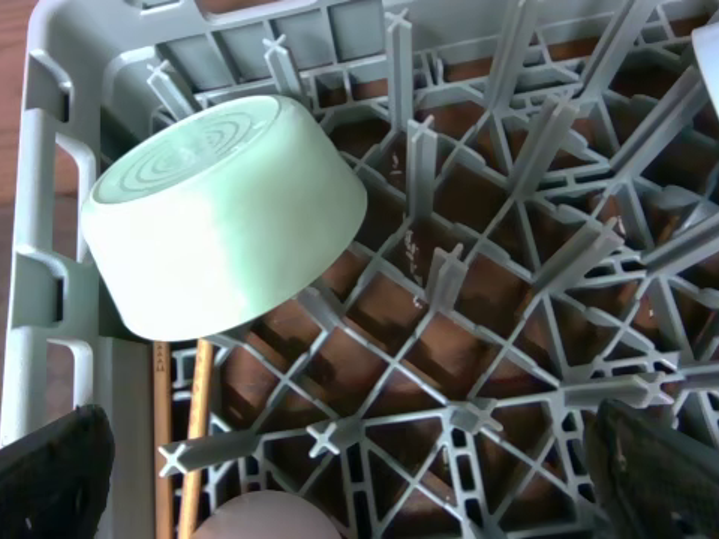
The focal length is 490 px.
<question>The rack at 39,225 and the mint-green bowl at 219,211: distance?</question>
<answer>86 millimetres</answer>
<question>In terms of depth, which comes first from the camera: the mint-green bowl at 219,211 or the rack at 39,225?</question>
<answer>the mint-green bowl</answer>
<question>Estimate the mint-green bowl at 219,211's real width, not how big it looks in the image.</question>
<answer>101 millimetres</answer>
